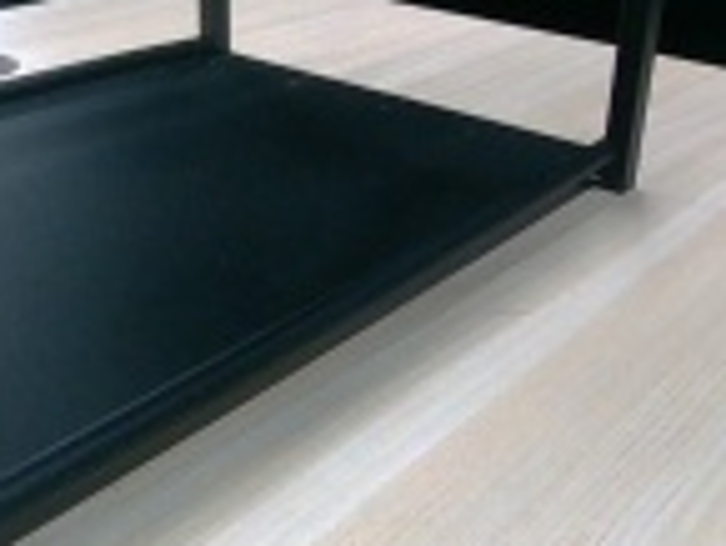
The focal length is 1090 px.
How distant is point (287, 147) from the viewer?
0.365m

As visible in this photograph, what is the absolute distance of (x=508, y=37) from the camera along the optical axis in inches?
21.83

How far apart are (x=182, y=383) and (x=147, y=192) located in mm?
109

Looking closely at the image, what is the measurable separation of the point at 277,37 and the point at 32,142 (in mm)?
207

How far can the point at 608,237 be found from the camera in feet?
1.093

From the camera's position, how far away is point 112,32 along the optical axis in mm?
548

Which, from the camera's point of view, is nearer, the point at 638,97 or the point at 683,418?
the point at 683,418

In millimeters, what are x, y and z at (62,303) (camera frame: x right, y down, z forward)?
(-73, 7, 267)

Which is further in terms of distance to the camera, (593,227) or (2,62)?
(2,62)

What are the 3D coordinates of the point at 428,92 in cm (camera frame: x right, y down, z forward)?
(2.8, -7.8, 46.6)

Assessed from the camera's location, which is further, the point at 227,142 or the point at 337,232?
the point at 227,142

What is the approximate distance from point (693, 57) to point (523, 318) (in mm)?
951

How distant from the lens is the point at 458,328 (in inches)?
11.14

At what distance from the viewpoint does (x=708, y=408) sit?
25.3 centimetres

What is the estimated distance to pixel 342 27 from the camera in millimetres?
558

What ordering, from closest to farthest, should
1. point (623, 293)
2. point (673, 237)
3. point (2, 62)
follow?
point (623, 293), point (673, 237), point (2, 62)

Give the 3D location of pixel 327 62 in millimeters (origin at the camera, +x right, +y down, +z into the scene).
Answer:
(-16, -98, 502)

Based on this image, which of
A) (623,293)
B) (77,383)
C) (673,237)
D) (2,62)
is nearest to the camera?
(77,383)

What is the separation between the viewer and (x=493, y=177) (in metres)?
0.345

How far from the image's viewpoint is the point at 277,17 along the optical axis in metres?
0.575

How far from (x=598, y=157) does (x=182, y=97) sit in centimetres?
15.6

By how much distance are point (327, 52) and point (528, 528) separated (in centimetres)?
34.5

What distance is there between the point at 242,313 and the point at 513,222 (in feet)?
0.305
